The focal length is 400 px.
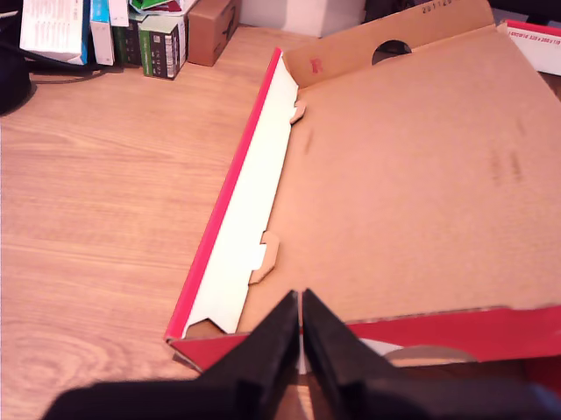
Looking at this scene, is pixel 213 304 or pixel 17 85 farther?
pixel 17 85

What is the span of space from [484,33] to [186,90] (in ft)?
0.96

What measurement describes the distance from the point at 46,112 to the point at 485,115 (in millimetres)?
361

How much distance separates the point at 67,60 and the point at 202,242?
280 mm

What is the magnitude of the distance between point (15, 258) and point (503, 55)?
0.38 m

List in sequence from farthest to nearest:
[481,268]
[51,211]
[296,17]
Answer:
[296,17] → [51,211] → [481,268]

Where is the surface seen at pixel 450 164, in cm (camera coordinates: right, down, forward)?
(9.9, -3.3, 24.8)

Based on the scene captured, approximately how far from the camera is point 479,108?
27.9 centimetres

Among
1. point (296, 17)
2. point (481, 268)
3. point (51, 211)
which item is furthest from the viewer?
point (296, 17)

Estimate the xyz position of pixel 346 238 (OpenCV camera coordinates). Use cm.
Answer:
(3.4, 1.2, 24.0)

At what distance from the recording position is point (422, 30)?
0.39 meters

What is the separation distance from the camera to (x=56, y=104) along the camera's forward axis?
366 millimetres

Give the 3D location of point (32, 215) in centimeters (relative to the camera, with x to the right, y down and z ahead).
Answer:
(-17.6, -0.2, 27.3)

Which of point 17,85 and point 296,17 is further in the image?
point 296,17

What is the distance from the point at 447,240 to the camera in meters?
0.20

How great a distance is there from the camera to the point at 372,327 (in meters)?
0.16

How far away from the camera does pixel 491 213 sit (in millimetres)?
206

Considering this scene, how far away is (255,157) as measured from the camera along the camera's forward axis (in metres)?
0.30

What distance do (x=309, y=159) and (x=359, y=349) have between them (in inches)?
9.87

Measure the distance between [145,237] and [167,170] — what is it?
0.07 m

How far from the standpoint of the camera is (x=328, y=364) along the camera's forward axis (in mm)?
84

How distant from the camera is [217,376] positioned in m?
0.08

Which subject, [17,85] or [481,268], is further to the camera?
[17,85]
